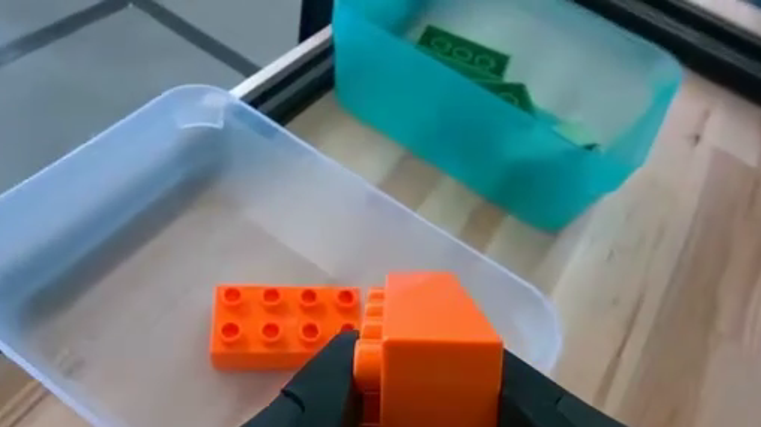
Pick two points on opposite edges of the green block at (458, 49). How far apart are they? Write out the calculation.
Physical span ≈ 6.2 cm
Edge pixels: (422, 35), (505, 68)
Span in the image = √((505 − 422)² + (68 − 35)²) = 89 px
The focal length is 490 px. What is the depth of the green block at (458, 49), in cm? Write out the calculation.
Distance = focal length × physical span ÷ span in the image = 490 × 6.2 ÷ 89 = 34.1 cm
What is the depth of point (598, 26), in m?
0.311
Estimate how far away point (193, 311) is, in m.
0.222
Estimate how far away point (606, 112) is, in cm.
34.2
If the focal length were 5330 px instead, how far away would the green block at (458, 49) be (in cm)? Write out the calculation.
Distance = focal length × physical span ÷ span in the image = 5330 × 6.2 ÷ 89 = 371.3 cm
